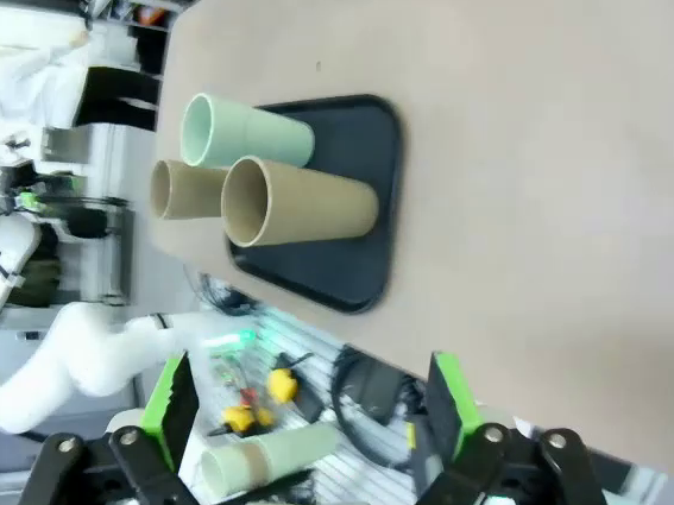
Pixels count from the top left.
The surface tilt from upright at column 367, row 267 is 87°.
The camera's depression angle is 45°.
